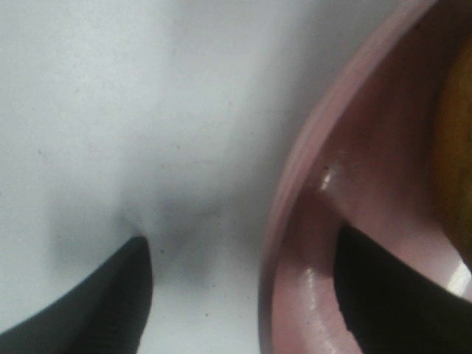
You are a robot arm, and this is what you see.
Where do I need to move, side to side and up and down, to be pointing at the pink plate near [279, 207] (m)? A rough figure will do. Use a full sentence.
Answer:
Centering the claw on the pink plate near [279, 207] means moving it 0.01 m to the right and 0.02 m up.
